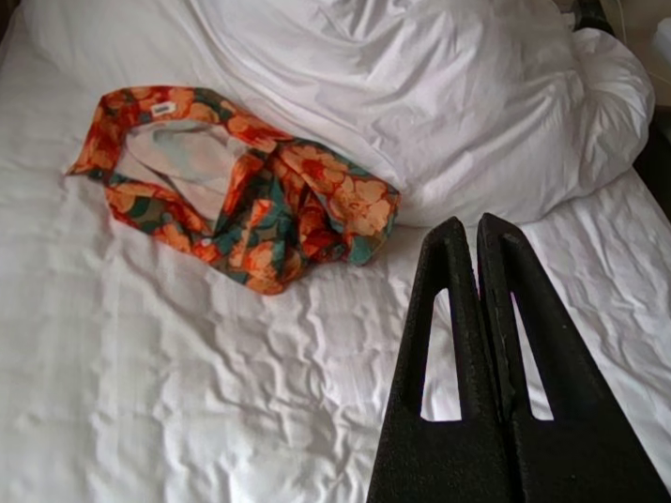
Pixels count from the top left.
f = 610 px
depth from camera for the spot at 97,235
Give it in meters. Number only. 0.85
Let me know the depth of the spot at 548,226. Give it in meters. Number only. 0.99
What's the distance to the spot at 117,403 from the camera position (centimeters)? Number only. 69
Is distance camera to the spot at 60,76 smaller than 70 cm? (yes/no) no
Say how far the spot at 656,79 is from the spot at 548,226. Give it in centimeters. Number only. 99
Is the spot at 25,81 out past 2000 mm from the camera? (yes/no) no
